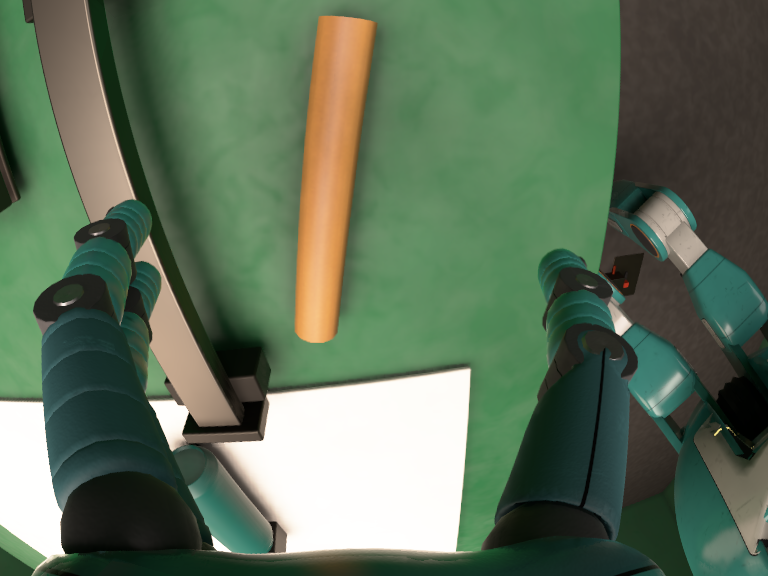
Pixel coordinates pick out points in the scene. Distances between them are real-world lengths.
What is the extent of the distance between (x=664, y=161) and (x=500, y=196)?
113.1 cm

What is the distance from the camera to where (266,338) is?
27.1 centimetres

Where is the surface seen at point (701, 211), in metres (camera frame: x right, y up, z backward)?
(1.108, 0.267, -1.069)

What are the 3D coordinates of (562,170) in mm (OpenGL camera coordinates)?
(108, 71, -218)

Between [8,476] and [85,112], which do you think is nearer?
[85,112]

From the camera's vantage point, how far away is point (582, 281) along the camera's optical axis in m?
0.109

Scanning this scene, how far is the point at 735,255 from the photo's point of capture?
1187 millimetres

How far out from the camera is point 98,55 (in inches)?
4.63

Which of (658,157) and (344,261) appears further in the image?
(658,157)

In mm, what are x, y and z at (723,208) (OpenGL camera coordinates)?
(1237, 290, -1065)

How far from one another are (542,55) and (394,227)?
13.2 cm

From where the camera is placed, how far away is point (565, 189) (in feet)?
0.739

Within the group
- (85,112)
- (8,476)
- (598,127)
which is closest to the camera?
(85,112)

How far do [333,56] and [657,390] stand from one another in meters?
0.678

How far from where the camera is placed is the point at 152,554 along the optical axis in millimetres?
30

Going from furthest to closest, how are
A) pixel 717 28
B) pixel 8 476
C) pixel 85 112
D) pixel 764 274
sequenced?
1. pixel 764 274
2. pixel 717 28
3. pixel 8 476
4. pixel 85 112

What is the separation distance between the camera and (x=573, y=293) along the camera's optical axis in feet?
0.344

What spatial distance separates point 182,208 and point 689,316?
1812mm

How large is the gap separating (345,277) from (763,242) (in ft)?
6.260

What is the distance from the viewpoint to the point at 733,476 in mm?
297

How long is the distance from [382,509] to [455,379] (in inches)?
9.02

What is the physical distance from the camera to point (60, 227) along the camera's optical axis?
0.208 m

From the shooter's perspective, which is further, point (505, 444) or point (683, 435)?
point (683, 435)
